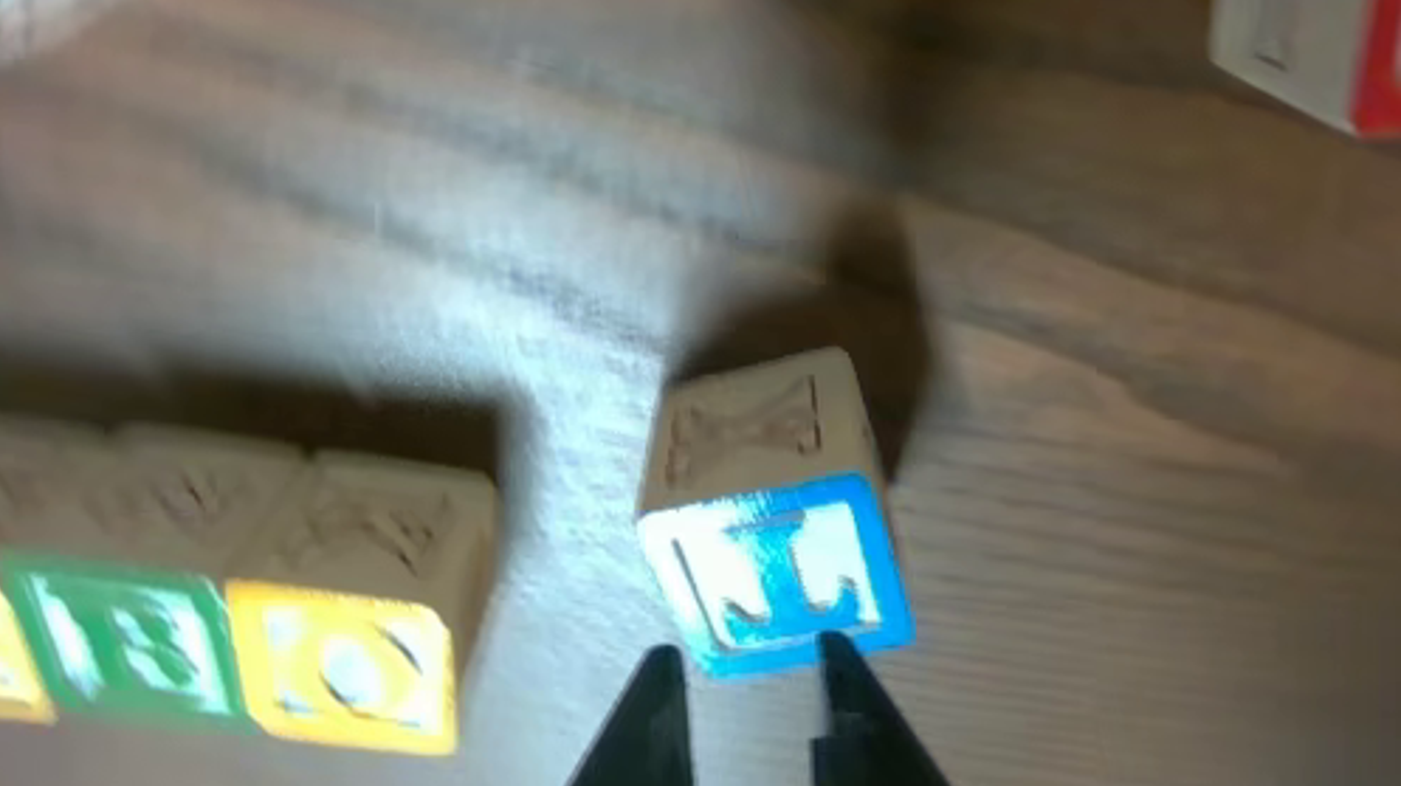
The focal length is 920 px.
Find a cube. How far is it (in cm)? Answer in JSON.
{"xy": [765, 528], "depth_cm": 11.4}
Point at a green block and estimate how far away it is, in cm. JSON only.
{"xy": [125, 626], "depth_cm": 12.5}
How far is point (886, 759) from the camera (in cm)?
6.7
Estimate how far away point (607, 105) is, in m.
0.12
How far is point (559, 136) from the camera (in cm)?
11.8
